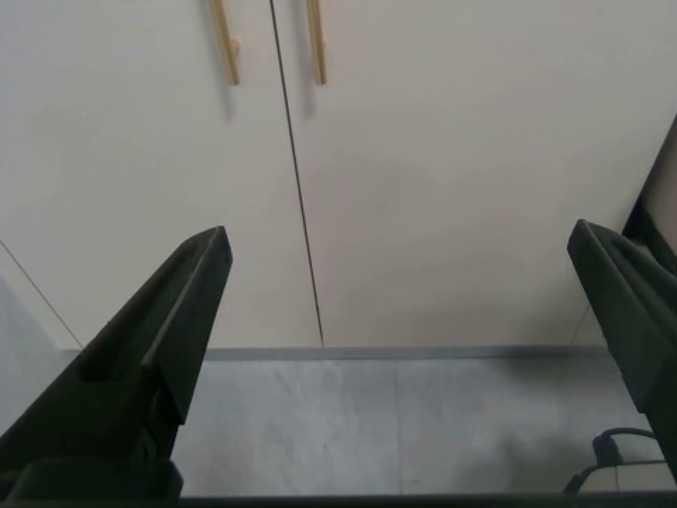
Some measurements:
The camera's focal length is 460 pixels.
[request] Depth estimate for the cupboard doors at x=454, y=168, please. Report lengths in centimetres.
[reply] Its depth is about 48.6 cm.
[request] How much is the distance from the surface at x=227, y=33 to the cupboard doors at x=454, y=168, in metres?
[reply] The distance is about 0.255 m.
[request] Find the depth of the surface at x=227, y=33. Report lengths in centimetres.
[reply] That's 38.4 cm.
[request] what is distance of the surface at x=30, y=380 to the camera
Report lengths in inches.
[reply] About 26.2 in.
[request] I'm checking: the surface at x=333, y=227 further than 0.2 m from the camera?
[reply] Yes.
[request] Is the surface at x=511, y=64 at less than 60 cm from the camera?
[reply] Yes.
